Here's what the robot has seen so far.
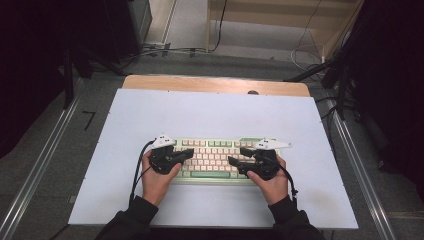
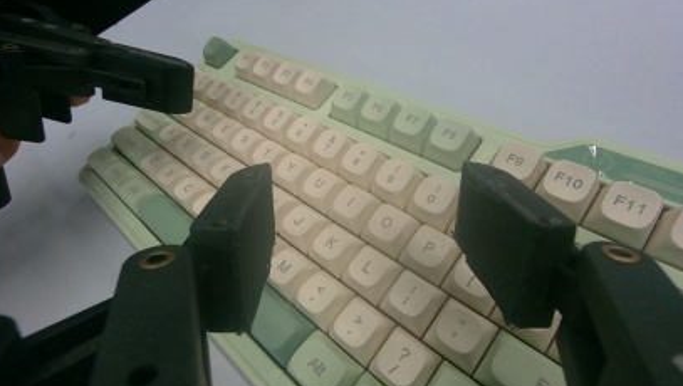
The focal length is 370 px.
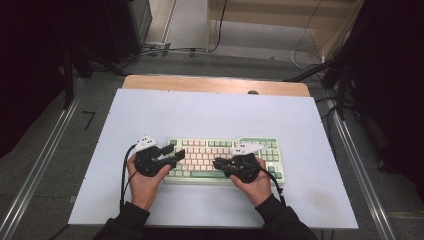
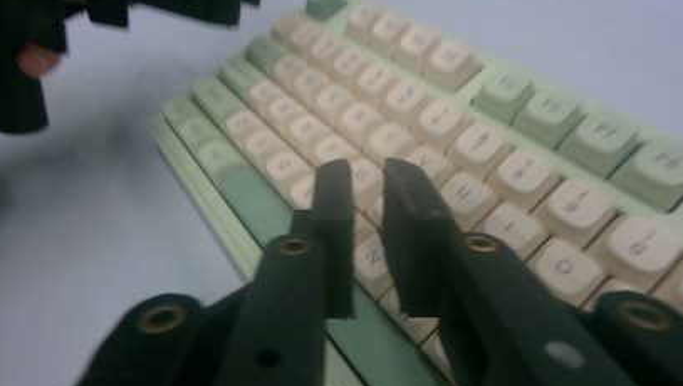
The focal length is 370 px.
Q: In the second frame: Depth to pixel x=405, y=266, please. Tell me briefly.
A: Roughly 13.6 cm.
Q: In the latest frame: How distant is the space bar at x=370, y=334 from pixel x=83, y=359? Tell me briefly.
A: Somewhere around 13.1 cm.
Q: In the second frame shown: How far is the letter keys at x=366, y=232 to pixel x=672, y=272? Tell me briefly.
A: roughly 9.7 cm
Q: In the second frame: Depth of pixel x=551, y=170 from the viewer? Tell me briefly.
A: Around 12.9 cm.
